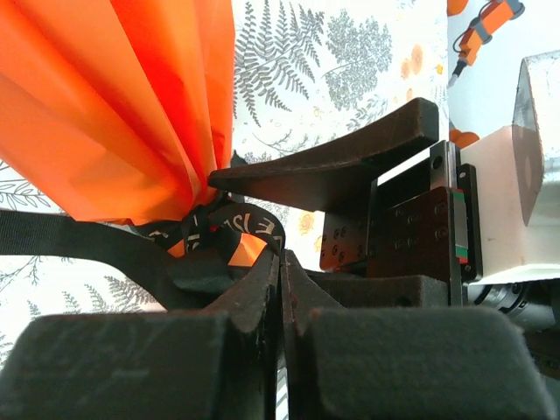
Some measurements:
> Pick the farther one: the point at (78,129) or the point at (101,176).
the point at (101,176)
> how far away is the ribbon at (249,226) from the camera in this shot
about 16.9 cm
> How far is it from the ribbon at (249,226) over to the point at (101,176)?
about 7.4 cm
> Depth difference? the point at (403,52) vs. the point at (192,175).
about 29.8 cm
